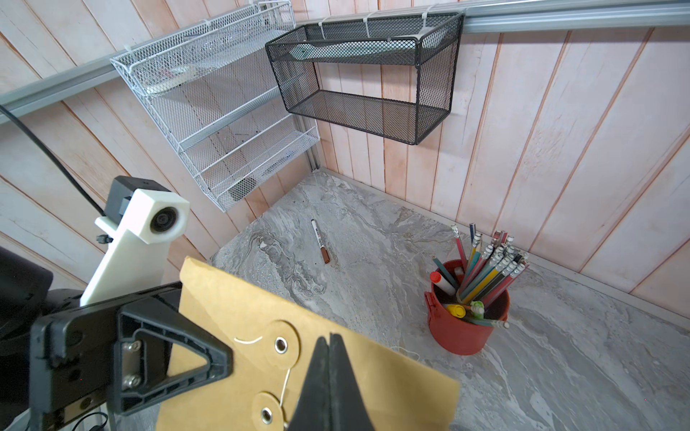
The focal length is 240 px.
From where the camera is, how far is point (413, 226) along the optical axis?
1.916 ft

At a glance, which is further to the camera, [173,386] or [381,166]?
[381,166]

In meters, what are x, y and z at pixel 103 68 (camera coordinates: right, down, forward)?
(-0.398, -0.236, 0.421)

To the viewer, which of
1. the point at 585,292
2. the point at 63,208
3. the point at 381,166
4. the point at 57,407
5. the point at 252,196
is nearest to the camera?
the point at 57,407

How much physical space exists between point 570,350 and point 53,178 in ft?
2.980

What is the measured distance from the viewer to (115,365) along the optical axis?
0.152 meters

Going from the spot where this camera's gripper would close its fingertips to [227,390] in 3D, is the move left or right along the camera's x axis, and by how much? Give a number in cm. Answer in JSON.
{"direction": "left", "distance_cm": 6.4}

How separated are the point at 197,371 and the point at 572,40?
1.726 feet

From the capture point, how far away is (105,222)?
0.168m

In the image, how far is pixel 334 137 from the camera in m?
0.755

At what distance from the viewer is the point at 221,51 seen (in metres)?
0.475

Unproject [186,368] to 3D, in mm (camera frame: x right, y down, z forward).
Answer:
(-95, 96, 159)

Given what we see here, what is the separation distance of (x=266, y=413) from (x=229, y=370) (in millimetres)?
31

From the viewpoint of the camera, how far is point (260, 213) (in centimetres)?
77.5

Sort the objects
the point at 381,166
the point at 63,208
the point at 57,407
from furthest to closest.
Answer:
the point at 381,166, the point at 63,208, the point at 57,407

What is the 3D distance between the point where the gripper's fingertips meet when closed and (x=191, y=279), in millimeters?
112

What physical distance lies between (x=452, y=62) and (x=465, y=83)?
0.279 ft

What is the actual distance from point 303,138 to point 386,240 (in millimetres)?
353

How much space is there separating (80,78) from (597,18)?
0.727 m

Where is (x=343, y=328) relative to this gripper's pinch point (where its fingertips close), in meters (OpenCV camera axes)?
(0.006, 0.004, 0.026)

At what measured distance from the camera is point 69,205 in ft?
1.533

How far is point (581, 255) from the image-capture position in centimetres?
43.8

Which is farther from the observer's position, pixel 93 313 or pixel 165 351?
pixel 165 351

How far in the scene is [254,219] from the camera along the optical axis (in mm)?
768

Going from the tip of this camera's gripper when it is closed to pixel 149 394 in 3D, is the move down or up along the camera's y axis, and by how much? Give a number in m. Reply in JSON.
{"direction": "down", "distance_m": 0.057}

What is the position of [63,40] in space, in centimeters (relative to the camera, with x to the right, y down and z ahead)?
(-43.8, -26.5, 39.4)

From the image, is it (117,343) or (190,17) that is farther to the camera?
(190,17)
